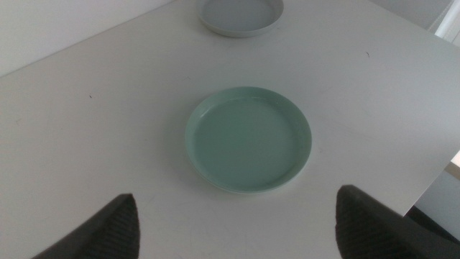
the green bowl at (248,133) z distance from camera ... 49.0 cm.
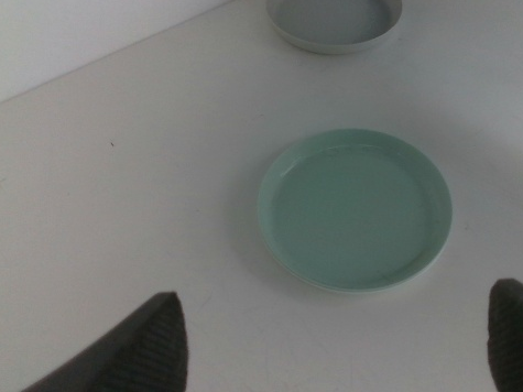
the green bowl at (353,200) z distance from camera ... 49.0 cm.
